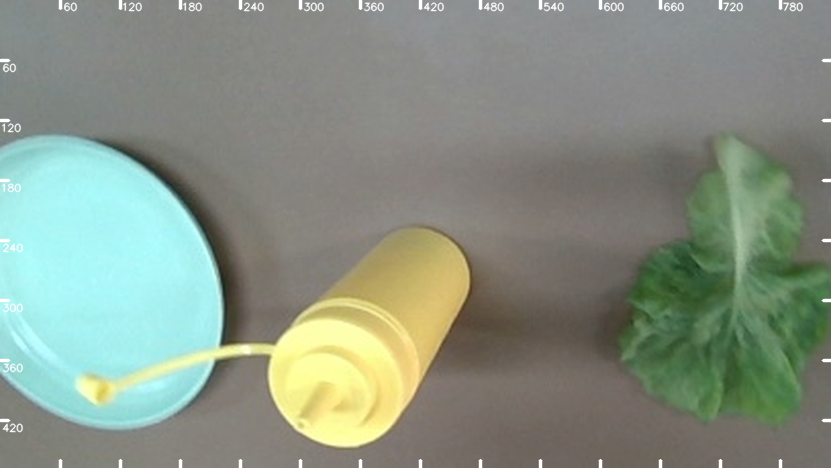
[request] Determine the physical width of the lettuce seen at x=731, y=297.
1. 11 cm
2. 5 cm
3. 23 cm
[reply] 1
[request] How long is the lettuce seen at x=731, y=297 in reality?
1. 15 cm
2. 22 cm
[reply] 1
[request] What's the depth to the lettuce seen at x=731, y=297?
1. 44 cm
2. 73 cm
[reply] 1
